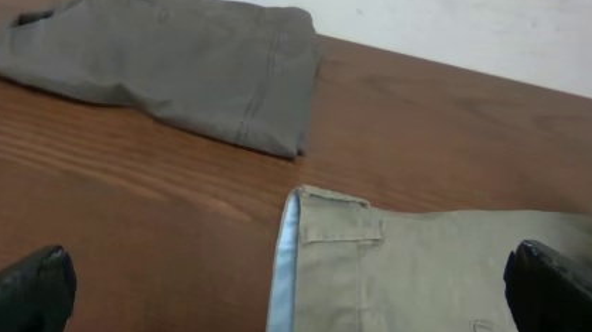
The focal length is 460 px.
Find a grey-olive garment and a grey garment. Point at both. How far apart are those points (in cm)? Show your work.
Grey-olive garment: pixel (390, 283), depth ≈ 28.7 cm
Grey garment: pixel (151, 47), depth ≈ 41.2 cm
Offset in the image plane ≈ 24.9 cm
Depth offset = 41.2 − 28.7 = 12.5 cm
Total distance = √(offset in the image plane² + depth offset²) = √(24.9² + 12.5²) = 27.9 cm
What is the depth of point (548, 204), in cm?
40.1
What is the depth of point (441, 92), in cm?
53.5
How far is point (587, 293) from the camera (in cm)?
7.2
